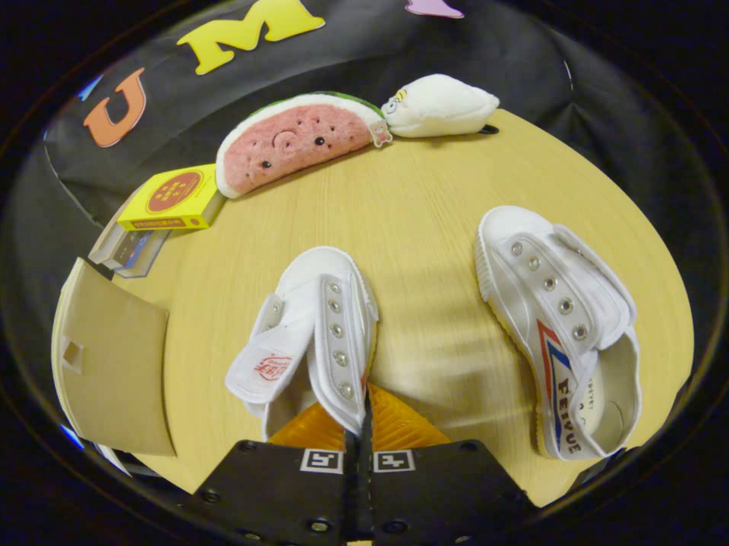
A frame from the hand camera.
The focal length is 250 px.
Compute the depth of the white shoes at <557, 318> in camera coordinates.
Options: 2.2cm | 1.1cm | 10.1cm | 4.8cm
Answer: 10.1cm
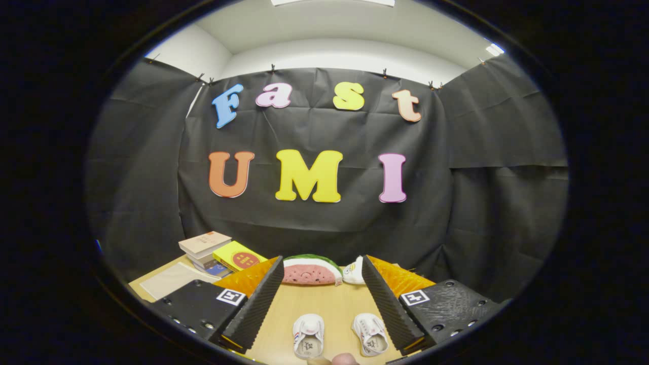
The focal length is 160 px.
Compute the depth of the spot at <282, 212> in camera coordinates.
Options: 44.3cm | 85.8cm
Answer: 85.8cm
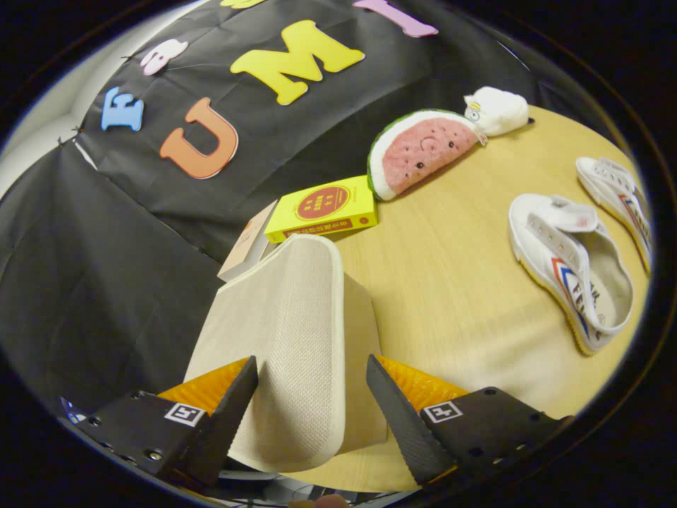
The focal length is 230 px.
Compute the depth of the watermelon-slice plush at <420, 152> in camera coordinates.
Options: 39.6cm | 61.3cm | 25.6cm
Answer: 39.6cm
